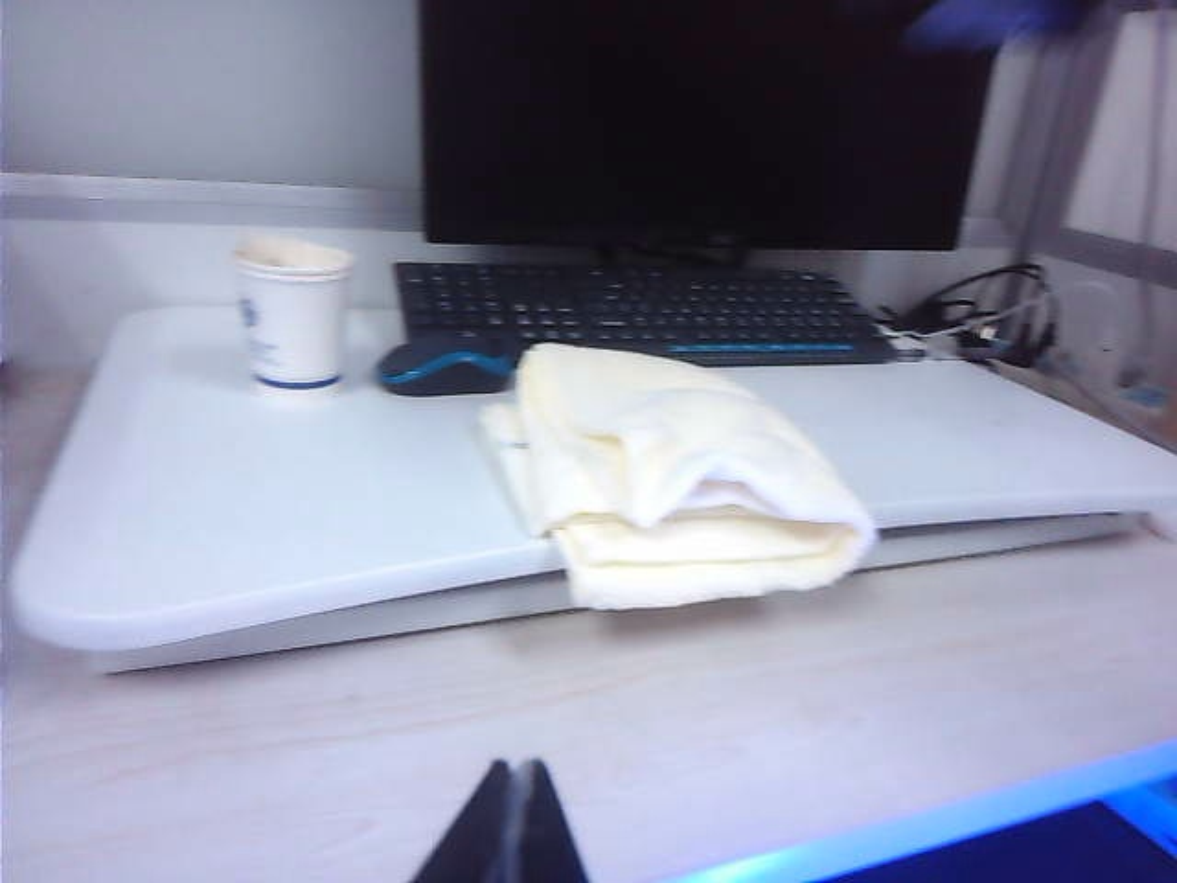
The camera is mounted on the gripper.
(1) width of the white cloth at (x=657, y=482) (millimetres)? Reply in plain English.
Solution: That'd be about 179 millimetres.
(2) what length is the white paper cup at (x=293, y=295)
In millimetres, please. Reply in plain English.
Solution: Probably 100 millimetres.
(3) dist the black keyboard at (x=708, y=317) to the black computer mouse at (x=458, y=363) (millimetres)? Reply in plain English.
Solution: They're about 254 millimetres apart.
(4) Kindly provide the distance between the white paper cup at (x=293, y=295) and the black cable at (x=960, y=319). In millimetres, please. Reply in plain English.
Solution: I get 750 millimetres.
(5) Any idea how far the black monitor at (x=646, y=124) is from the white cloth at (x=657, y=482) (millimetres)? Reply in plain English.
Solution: roughly 419 millimetres
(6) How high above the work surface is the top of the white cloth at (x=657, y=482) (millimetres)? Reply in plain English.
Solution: Its top is 106 millimetres up.
